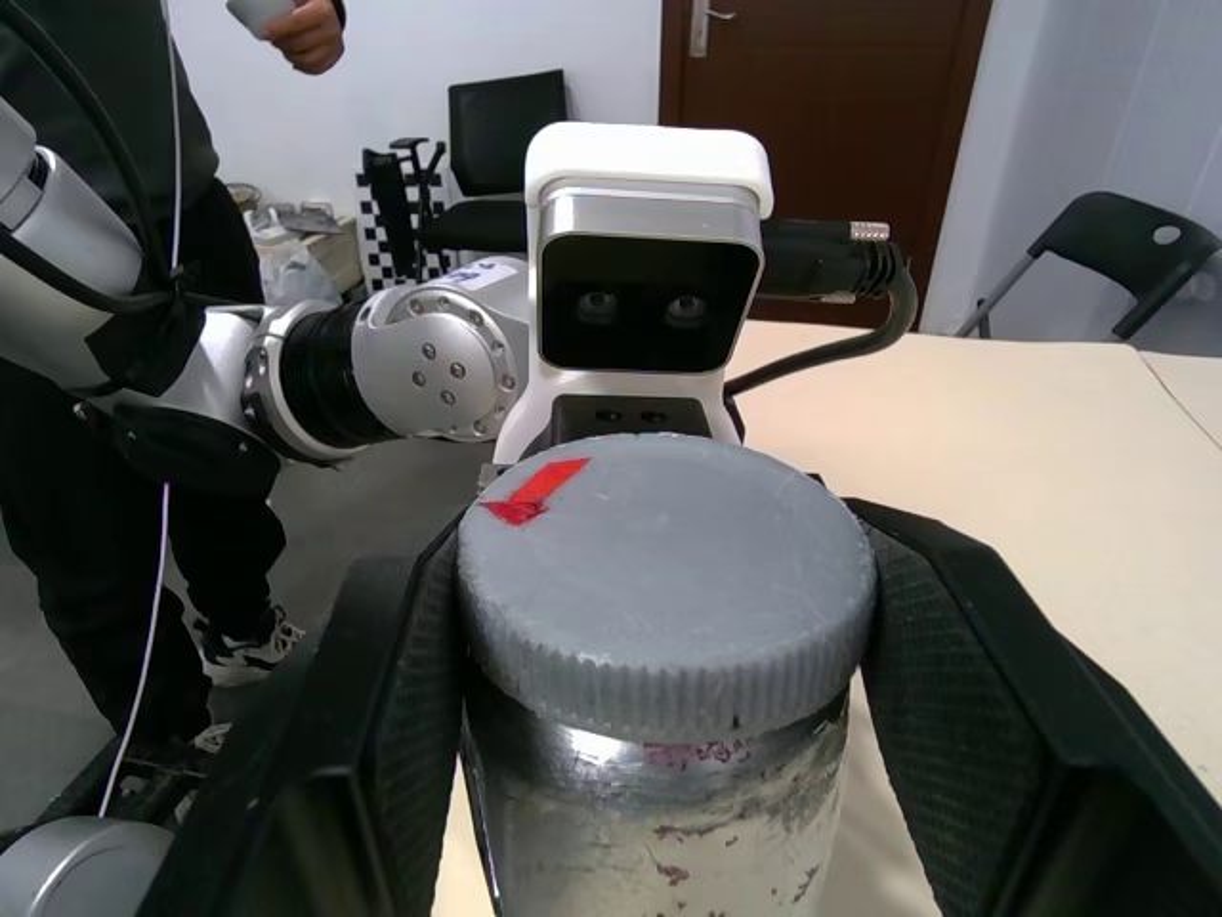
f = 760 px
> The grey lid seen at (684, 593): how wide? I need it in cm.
About 4.5 centimeters across.
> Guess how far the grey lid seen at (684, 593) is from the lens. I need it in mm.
About 80 millimeters from the camera.
